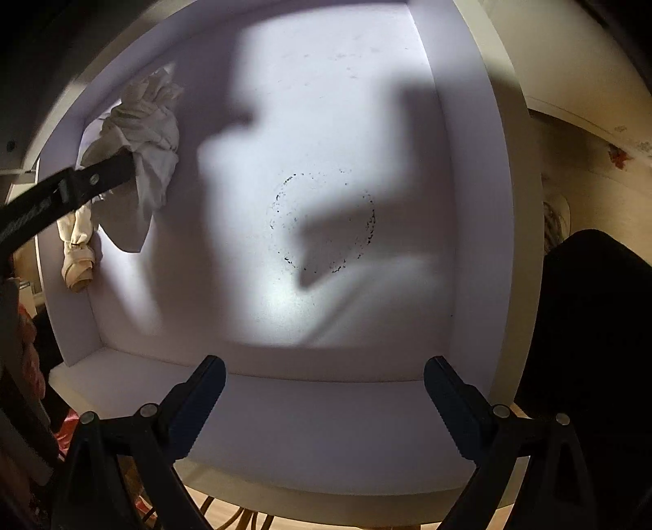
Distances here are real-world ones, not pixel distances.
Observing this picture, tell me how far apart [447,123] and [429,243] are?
0.316ft

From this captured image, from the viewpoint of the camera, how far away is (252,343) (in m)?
0.22

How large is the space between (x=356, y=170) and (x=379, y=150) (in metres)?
0.02

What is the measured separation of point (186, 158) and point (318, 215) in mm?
137

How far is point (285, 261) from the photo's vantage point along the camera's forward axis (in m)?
0.19

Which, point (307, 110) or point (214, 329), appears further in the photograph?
point (214, 329)

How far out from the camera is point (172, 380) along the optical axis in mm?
211

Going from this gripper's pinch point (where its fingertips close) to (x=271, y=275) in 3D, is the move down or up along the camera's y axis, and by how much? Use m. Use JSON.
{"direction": "up", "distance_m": 0.043}

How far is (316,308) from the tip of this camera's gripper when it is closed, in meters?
0.07

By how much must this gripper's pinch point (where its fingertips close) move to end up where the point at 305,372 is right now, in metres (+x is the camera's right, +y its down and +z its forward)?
(-0.018, 0.042, 0.085)

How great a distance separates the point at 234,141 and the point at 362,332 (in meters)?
0.19

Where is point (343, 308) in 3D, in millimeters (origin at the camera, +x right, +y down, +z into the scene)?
(15, 19, 196)

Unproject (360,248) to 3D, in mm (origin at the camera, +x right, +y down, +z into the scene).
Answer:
(26, -26, 182)

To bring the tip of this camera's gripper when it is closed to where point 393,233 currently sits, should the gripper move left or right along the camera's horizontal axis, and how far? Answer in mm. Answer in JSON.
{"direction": "right", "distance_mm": 49}

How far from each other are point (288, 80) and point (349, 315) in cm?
20.1

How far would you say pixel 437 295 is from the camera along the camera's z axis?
0.18 meters

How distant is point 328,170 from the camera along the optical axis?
0.561ft

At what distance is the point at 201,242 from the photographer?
0.20 m

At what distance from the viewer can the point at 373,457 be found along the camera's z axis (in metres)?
0.13

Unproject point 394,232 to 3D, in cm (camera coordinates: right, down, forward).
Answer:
(5.1, -3.7, 17.6)

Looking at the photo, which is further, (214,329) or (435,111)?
(214,329)

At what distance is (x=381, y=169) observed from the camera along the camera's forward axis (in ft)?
0.55

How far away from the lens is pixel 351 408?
17.9 centimetres

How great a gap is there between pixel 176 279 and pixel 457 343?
0.833 feet
